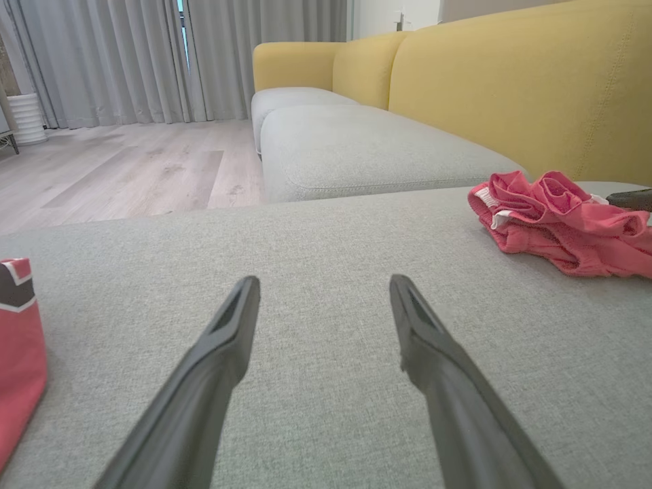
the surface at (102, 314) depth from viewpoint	23.5 centimeters.
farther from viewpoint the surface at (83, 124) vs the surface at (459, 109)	The surface at (83, 124).
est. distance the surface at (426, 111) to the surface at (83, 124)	336.7 centimeters.
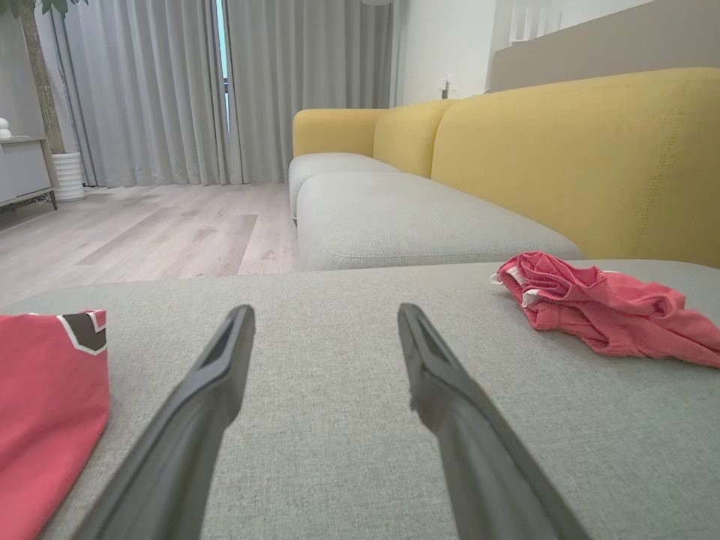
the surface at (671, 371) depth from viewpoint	30.2 centimeters.
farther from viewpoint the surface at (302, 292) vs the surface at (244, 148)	The surface at (244, 148).
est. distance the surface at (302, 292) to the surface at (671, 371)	33.8 centimeters.
